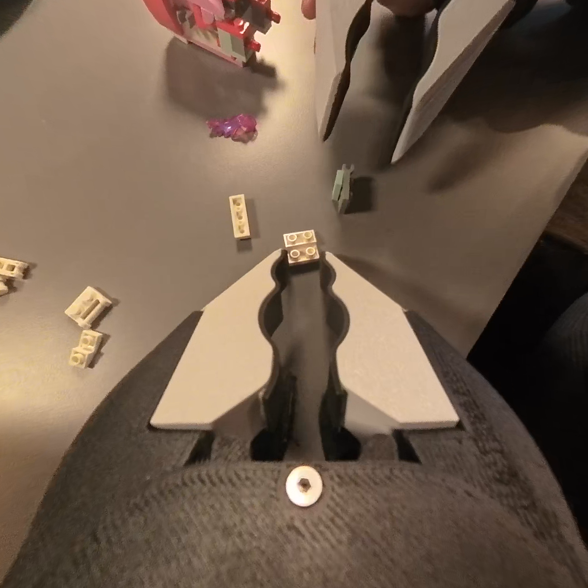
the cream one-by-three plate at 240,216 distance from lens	156 mm.
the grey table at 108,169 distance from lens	169 mm.
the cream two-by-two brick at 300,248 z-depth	152 mm.
